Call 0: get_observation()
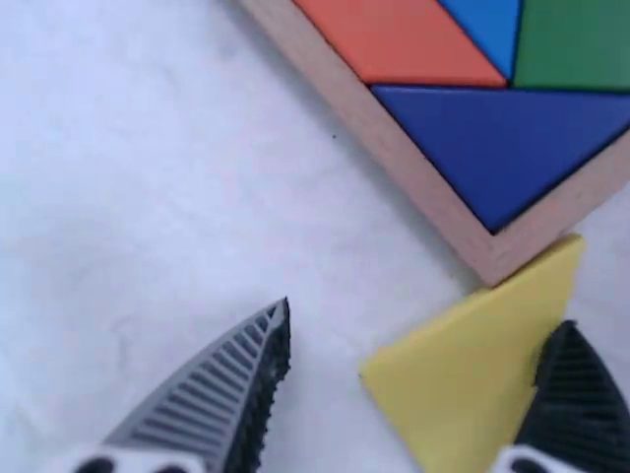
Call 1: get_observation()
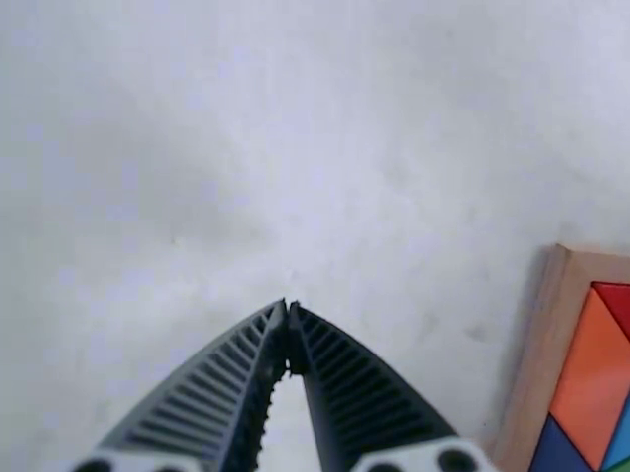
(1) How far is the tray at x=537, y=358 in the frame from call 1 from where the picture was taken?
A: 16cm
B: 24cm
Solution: A
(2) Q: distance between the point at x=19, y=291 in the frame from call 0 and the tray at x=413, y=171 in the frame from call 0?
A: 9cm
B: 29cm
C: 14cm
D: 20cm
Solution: C
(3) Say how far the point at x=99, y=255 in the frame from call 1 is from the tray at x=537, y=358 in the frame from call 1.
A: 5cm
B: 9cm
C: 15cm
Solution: C
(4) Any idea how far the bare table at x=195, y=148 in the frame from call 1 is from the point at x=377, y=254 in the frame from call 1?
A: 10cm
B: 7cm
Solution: B
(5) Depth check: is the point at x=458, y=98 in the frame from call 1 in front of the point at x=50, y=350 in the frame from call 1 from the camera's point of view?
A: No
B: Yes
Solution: B
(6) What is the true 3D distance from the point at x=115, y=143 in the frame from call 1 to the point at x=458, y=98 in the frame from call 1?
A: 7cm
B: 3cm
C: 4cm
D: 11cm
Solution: D
